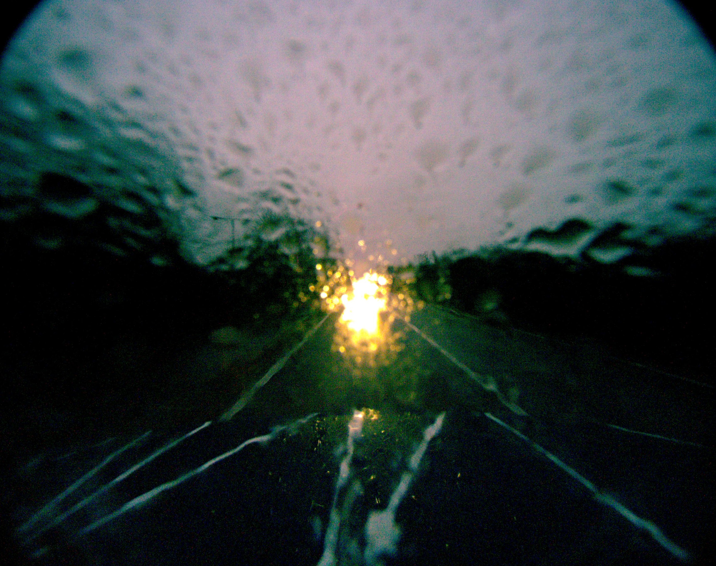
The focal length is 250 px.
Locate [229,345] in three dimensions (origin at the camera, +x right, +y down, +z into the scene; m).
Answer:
(-4.15, 1.90, 8.00)

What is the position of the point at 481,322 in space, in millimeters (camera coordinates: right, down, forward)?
(5281, 1568, 10880)

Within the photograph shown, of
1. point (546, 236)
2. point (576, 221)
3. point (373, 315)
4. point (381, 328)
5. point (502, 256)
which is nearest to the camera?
point (381, 328)

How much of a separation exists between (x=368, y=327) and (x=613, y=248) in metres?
22.0

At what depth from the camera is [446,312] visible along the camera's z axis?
51.6 feet

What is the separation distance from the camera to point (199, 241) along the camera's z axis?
15577 millimetres

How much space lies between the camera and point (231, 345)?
8.02 meters

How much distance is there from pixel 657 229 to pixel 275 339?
90.8 feet

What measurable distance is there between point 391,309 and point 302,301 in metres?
12.2

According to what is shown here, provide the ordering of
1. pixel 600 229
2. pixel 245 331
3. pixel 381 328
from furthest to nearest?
pixel 600 229 → pixel 245 331 → pixel 381 328

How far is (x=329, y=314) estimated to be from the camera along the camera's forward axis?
1464 cm

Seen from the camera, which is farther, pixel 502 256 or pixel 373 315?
pixel 502 256

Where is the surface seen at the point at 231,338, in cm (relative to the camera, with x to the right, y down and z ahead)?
(-462, 191, 907)

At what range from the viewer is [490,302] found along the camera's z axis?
18.2 m

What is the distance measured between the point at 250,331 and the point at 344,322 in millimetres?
3859

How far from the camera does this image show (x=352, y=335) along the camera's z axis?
819cm

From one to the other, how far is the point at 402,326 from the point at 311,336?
338cm

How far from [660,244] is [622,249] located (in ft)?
7.69

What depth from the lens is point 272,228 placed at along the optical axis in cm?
5745

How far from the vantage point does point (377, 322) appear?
10590 mm

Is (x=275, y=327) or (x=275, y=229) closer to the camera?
(x=275, y=327)

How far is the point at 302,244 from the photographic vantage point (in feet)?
228
